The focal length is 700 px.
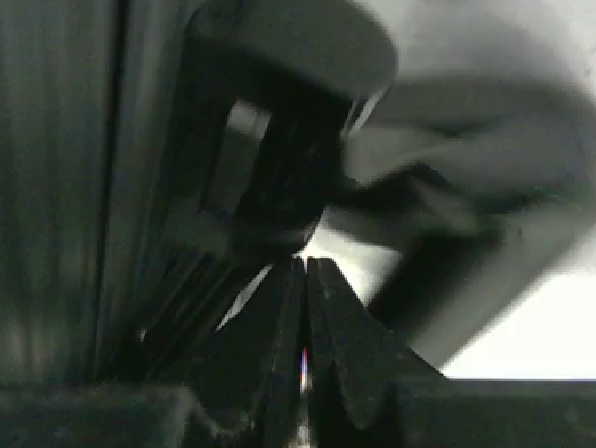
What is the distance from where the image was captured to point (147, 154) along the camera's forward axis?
75 mm

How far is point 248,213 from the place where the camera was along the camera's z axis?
0.086 meters

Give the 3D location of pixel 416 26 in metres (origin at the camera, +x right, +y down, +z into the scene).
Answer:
(0.019, -0.032, 0.111)

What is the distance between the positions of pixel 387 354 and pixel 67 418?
0.064 meters

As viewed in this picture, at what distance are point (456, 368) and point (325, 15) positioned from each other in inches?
4.86

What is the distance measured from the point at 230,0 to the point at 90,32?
1.8cm

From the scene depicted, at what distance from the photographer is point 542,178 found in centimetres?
10.9

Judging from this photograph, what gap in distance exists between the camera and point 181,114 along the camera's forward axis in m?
0.073

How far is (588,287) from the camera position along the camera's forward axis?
13.6 cm

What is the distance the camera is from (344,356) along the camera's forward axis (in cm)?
8.9

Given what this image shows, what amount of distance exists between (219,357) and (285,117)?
0.035 meters

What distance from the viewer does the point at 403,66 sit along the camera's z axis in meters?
0.117

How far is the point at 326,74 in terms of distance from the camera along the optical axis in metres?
0.065

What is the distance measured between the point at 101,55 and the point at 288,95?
0.019 m

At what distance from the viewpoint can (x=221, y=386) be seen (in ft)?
0.258

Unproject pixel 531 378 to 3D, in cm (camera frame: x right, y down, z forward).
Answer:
(5.6, 3.7, 16.7)

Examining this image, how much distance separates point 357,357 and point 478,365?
90 millimetres

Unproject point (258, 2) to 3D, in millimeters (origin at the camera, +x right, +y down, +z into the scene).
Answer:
(-4, -21, 66)
